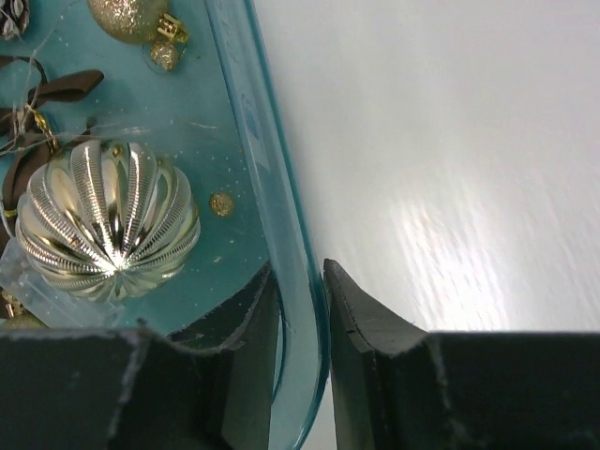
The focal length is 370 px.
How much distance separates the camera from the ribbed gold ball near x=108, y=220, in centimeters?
15.5 centimeters
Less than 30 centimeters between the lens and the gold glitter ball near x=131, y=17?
Yep
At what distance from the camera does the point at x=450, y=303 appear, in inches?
8.0 inches
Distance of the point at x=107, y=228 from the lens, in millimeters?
155 millimeters
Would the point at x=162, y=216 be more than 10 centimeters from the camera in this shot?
Yep
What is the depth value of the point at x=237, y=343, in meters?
0.070 meters
